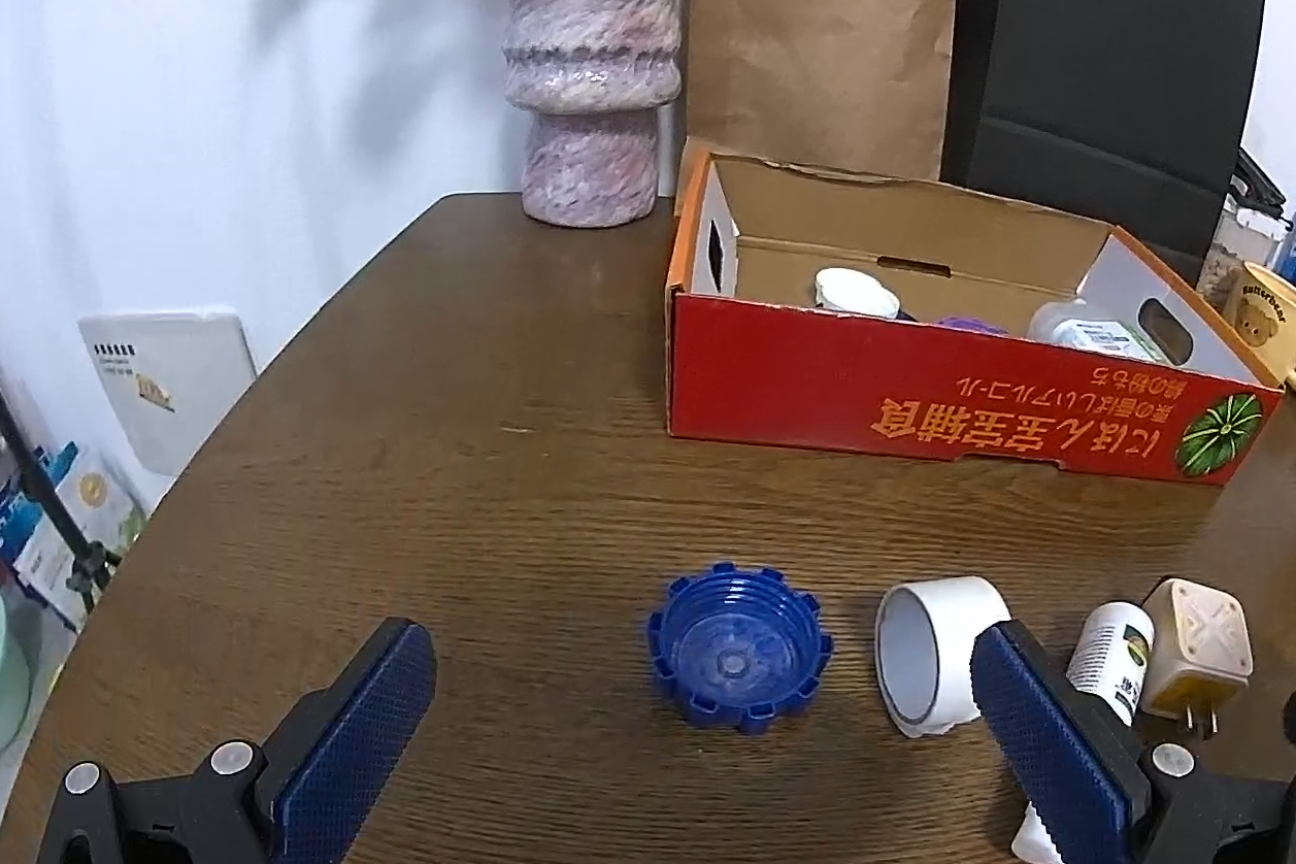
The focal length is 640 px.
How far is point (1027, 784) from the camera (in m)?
0.078
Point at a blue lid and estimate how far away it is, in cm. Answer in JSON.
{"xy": [736, 645], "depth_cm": 18.9}
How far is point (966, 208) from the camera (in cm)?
40.7
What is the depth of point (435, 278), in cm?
38.3
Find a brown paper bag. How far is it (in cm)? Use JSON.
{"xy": [817, 17], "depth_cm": 38.5}
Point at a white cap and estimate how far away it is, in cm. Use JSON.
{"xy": [839, 292], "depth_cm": 31.4}
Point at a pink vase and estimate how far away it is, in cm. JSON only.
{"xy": [593, 40], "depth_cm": 34.8}
